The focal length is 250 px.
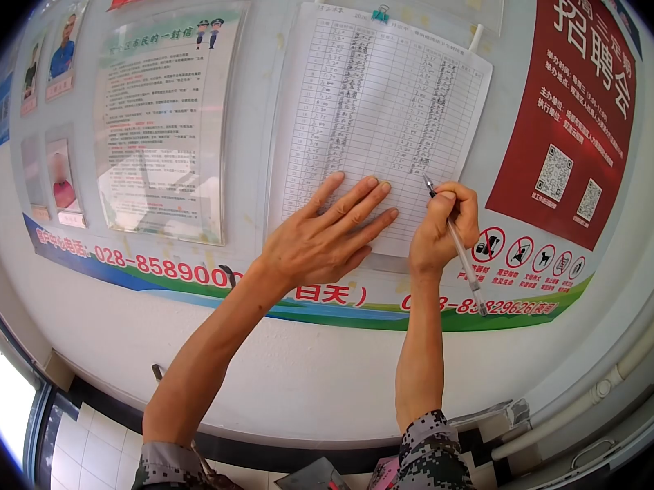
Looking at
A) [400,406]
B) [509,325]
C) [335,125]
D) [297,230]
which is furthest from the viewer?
[509,325]

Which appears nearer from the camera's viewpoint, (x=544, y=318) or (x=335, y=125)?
(x=335, y=125)

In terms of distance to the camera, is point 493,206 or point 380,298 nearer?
point 493,206

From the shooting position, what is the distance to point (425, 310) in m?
0.288

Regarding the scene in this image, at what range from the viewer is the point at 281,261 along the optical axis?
28.6 cm

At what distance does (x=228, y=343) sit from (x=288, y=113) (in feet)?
0.798

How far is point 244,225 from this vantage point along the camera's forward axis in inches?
11.77

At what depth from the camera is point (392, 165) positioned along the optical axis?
0.828ft

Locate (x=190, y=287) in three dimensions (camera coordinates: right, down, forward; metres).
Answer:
(-0.219, 0.068, 0.357)

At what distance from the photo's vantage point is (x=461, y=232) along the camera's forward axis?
22.4cm

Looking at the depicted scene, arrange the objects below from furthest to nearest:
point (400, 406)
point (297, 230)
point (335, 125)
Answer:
point (400, 406) → point (297, 230) → point (335, 125)

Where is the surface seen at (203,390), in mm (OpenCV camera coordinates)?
(-132, 153, 209)

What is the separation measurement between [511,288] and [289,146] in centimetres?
44.4

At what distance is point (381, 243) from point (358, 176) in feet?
0.302

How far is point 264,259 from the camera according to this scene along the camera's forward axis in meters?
0.287

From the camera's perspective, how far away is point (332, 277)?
296mm

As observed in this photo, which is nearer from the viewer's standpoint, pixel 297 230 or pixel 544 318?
pixel 297 230

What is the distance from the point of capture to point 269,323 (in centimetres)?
41.6

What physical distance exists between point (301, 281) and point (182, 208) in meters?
0.177

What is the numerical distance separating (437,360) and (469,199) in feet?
0.720

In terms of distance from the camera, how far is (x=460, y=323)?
1.378ft

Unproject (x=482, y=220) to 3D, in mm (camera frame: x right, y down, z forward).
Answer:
(217, -35, 301)

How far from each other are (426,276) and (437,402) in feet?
0.664
